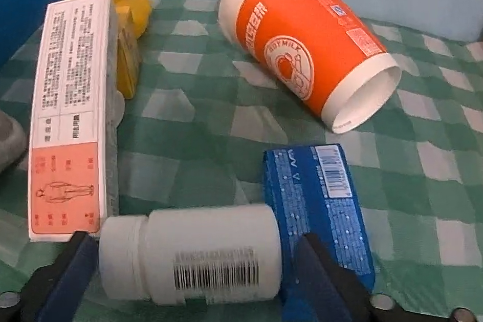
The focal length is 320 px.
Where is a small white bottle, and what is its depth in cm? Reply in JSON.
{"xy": [212, 254], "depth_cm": 11.2}
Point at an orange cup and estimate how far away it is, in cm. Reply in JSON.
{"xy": [277, 9], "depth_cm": 17.5}
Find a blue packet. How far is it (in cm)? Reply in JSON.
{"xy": [308, 183], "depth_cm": 14.2}
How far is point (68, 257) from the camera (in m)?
0.09
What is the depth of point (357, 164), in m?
0.17
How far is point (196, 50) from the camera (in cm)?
26.0
